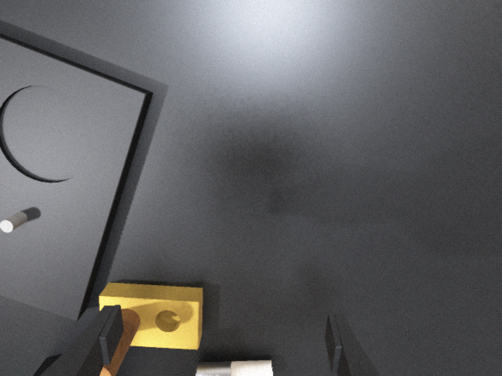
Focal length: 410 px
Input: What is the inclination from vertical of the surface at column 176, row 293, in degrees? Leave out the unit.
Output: 0
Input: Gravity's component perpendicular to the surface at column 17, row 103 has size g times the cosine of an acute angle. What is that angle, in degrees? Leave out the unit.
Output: 0
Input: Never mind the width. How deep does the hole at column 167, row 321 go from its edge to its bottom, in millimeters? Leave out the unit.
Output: 10
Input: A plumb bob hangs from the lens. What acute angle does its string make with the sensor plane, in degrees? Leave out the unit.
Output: 74
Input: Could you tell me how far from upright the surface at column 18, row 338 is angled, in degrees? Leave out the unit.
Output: 90
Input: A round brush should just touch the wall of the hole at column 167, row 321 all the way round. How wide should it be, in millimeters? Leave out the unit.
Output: 16
